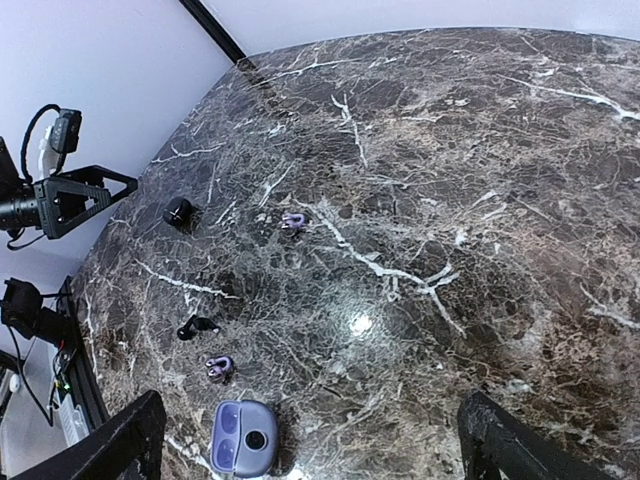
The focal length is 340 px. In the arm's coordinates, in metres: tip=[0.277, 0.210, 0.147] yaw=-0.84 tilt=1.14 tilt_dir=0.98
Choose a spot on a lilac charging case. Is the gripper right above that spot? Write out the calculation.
Lilac charging case: pixel (243, 440)
Spot straight below the gripper: (417, 430)
Gap right in the image ≈ -0.121 m
Gap up in the image ≈ -0.003 m
Image right, in the arm's axes = (cos(yaw), sin(yaw)) = (cos(-0.84), sin(-0.84)) = (0.667, -0.745)
Image up, in the arm's axes = (-sin(yaw), cos(yaw)) = (0.745, 0.667)
Move = gap right · image right + gap up · image up = -0.121 · (0.667, -0.745) + (-0.003) · (0.745, 0.667) = (-0.083, 0.088) m
New position = tip + move = (0.277, 0.210) + (-0.083, 0.088) = (0.194, 0.298) m
Length of the move = √((-0.083)² + 0.088²) = 0.121 m
Lined up (within 0.02 m)? 0.121 ≥ 0.02, so no
